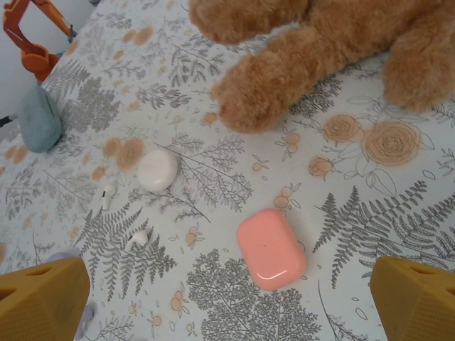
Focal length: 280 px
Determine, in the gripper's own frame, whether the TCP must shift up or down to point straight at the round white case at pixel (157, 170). In the end effector's frame, the vertical direction toward the round white case at pixel (157, 170) is down.
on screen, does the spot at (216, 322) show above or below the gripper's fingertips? The spot at (216, 322) appears below the gripper's fingertips in the frame.
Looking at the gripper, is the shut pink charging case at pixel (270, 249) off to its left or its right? Right, that's it.
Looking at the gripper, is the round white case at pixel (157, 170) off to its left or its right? Left, that's it.
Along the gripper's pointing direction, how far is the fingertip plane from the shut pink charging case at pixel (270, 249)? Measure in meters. 0.095 meters from the fingertips.
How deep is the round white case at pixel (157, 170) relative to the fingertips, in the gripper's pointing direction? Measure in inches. Around 7.9 inches to go.
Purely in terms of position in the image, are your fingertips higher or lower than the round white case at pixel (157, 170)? In the image, the fingertips appear lower than the round white case at pixel (157, 170).
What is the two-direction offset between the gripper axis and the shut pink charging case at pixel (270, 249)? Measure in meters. It's 0.031 meters right and 0.076 meters down in the gripper's frame.
